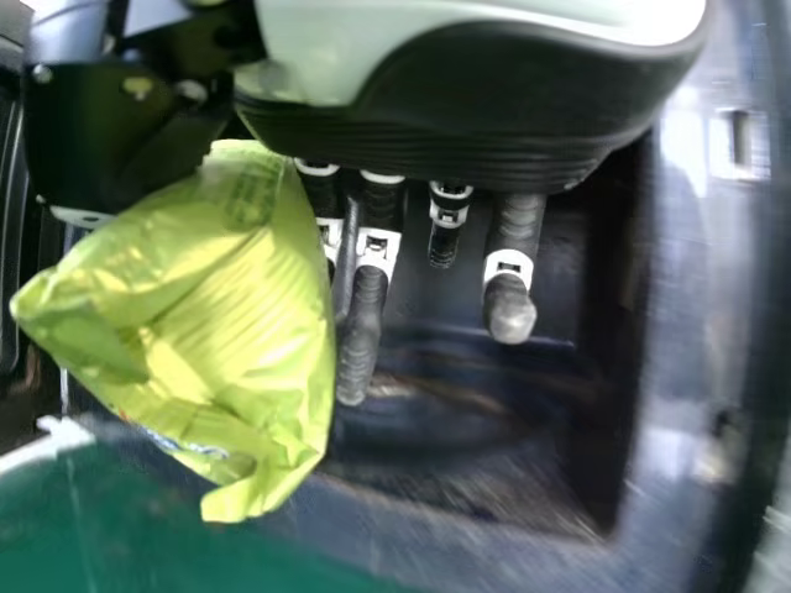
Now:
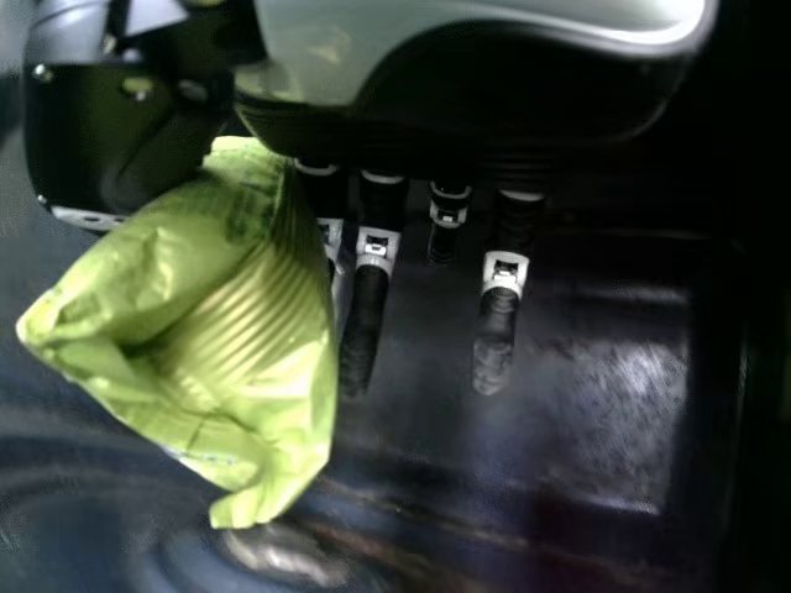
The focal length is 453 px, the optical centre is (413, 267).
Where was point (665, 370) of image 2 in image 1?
[570, 260]
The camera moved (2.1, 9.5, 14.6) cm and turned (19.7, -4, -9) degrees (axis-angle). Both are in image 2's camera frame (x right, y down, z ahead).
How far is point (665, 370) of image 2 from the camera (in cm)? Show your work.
Match in image 1: (570, 260)
Lens distortion: too large to triangulate
Estimated depth: about 22.3 cm
